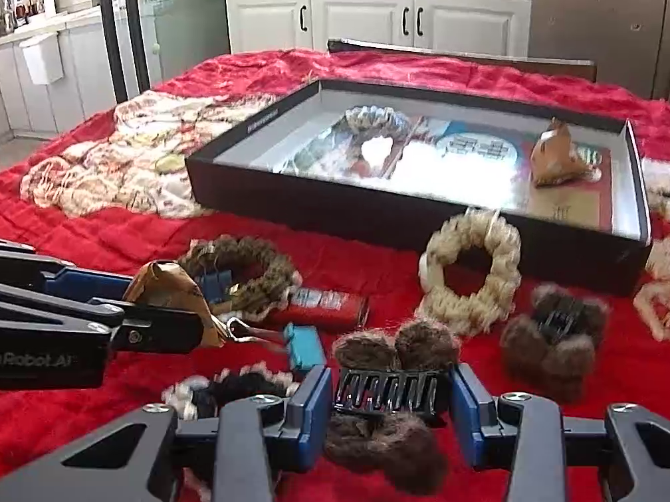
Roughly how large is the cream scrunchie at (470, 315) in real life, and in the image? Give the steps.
True size ~ 7.0 cm
Opposite edges: (467, 335), (472, 210)
Apparent size = sqrt((472 - 467)**2 + (335 - 210)**2) = 125 px
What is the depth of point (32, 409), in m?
0.202
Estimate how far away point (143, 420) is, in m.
0.078
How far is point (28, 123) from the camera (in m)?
2.692
